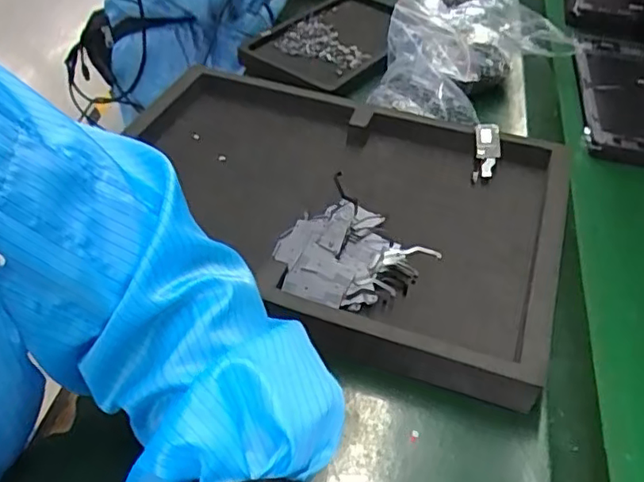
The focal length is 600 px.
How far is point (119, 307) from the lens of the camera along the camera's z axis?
0.297 metres

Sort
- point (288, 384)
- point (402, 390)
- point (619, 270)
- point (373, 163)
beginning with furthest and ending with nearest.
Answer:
point (373, 163)
point (619, 270)
point (402, 390)
point (288, 384)

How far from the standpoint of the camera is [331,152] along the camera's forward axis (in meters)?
0.611

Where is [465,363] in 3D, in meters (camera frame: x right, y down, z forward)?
(0.100, 0.086, 0.417)

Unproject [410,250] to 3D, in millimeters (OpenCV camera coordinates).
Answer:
(77, 8, 519)

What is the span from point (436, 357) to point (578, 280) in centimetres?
17.8

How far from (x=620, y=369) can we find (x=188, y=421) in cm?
36.8

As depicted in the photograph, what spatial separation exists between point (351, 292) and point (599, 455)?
0.683ft

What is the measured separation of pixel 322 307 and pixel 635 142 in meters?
0.454

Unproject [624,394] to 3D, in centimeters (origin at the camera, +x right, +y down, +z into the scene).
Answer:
(23.6, 11.9, 46.5)

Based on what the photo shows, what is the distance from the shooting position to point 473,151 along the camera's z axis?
23.79 inches

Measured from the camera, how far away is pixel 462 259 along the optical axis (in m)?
0.518

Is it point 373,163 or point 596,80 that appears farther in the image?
point 596,80

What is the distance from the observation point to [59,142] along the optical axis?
28.5 centimetres

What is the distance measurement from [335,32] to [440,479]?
0.583 meters

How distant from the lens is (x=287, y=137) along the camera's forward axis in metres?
0.631

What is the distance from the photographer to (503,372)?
41.4 cm

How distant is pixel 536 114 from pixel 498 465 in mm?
469

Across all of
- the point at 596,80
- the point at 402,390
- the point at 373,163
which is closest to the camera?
the point at 402,390

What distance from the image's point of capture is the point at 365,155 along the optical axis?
61.8cm

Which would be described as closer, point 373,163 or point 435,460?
point 435,460

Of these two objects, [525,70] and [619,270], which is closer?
[619,270]

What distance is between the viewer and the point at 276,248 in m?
0.521
